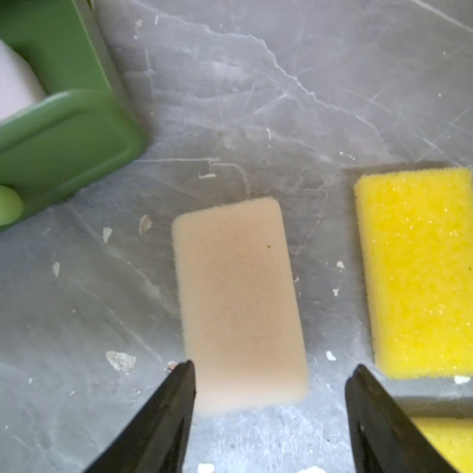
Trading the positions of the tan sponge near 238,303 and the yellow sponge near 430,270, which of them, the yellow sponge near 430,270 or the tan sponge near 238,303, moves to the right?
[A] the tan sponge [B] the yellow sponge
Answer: A
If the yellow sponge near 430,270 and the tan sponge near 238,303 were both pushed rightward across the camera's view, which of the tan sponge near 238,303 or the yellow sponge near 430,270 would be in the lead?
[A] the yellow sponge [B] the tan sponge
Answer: A
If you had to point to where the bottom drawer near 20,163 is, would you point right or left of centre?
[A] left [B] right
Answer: A
